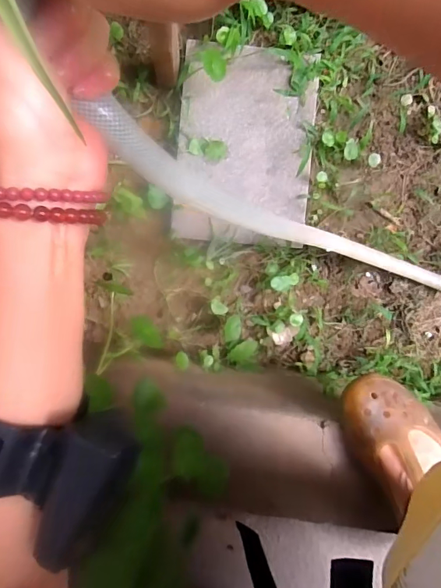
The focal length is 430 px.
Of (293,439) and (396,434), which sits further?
(293,439)

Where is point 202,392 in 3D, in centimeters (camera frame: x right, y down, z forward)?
(-2.4, 12.8, 58.0)

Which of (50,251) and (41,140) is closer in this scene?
(41,140)

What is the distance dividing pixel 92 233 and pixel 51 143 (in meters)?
0.500

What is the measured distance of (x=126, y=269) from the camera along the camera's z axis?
0.693 m

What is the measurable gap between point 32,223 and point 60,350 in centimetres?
6.7

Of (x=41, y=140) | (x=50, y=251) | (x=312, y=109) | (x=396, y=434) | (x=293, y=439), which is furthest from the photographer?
(x=312, y=109)

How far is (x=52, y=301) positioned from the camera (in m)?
0.215

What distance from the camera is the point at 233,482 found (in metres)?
0.573

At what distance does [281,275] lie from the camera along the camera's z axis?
68.0 cm

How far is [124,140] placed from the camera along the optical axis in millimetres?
249

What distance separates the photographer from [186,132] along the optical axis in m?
0.638

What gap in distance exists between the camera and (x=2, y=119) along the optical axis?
0.579 feet

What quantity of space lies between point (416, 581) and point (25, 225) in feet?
0.797

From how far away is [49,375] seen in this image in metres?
0.220

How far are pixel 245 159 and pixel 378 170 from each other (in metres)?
0.216

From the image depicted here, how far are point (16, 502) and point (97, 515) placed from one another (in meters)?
0.046

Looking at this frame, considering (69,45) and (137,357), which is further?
(137,357)

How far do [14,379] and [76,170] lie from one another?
10.6cm

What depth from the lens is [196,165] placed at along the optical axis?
65.9 centimetres

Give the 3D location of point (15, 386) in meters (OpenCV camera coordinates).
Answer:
(-0.100, 0.045, 0.212)

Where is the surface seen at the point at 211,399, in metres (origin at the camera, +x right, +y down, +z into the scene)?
(-0.012, 0.134, 0.567)

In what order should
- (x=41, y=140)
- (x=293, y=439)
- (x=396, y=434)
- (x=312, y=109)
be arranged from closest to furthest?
(x=41, y=140)
(x=396, y=434)
(x=293, y=439)
(x=312, y=109)
